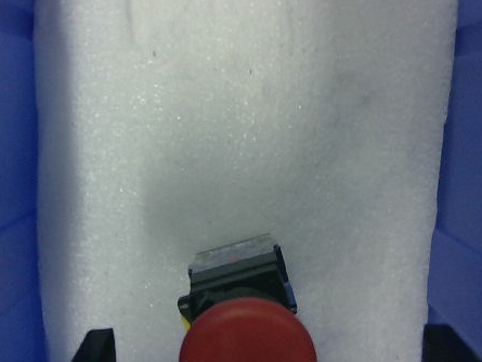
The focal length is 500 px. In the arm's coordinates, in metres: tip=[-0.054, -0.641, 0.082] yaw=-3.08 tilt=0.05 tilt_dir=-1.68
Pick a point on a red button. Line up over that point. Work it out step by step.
Red button: at (248, 358)
Where the gripper would land: (265, 340)
Error right in the image ≈ -0.006 m
Error up in the image ≈ 0.005 m, ignoring height (the point only appears below the landing spot because of the viewpoint)
Image right, in the arm's axes = (cos(yaw), sin(yaw)) = (cos(-3.08), sin(-3.08)) = (-0.998, -0.062)
Image up, in the arm's axes = (-sin(yaw), cos(yaw)) = (0.062, -0.998)
Move = error right × image right + error up × image up = -0.006 × (-0.998, -0.062) + 0.005 × (0.062, -0.998) = (0.006, -0.005) m
Goal = tip + move = (-0.054, -0.641) + (0.006, -0.005) = (-0.048, -0.646) m
Distance to move = √(0.006² + (-0.005)²) = 0.008 m
Lined up before moving (within 0.02 m)? 0.008 < 0.02, so yes
